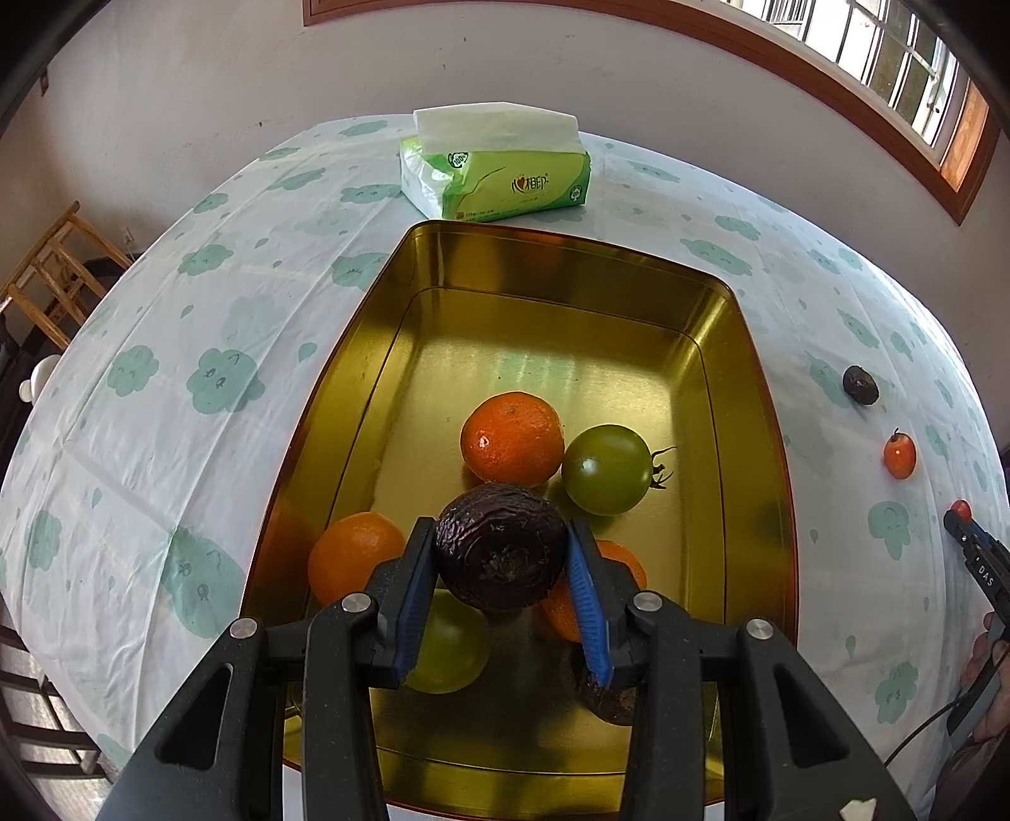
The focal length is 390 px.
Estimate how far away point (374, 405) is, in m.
0.179
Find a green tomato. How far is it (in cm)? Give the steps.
Position in the image: (608, 463)
Opposite edges: (562, 470), (653, 470)
Size in the image = 653 − 562 = 91 px
Actual size ≈ 3.5 cm
Distance from the camera = focal length × actual size / size in the image = 390 × 3.5 / 91 = 15.0 cm
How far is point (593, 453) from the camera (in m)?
0.141
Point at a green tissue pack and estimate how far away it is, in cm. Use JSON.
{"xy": [478, 161], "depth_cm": 22.4}
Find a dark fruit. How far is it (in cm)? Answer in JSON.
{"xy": [499, 540], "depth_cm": 10.1}
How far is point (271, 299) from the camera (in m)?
0.217
